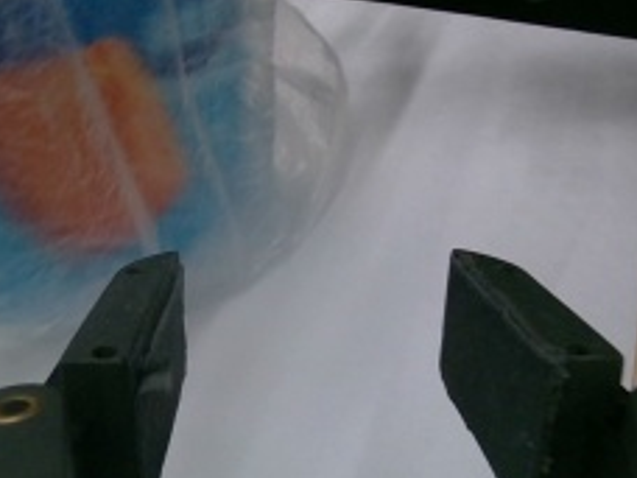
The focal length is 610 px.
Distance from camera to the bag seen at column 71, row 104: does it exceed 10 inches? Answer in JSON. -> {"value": false}
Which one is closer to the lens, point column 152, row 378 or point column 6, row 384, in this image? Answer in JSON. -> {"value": "point column 152, row 378"}
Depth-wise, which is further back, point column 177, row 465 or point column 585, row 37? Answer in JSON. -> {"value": "point column 585, row 37"}
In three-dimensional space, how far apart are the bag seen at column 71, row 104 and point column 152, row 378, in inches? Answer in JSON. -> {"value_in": 6.0}
